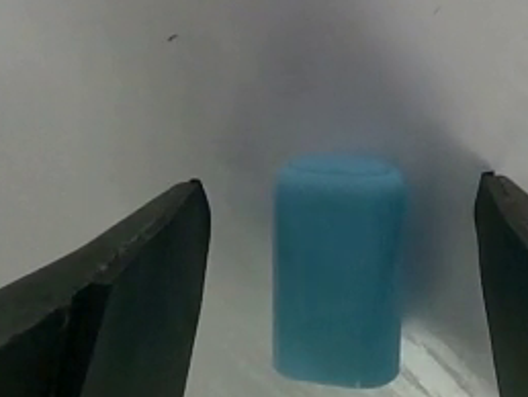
(1) teleop here, will the blue eraser fit between the pads at 10 mm open?
Solution: no
(2) Guess the length of the blue eraser. Reply in plain English.
Solution: About 45 mm, I think.
(3) Tell me the distance between the camera and the blue eraser. Reply in plain English.
Solution: I'd say 149 mm.
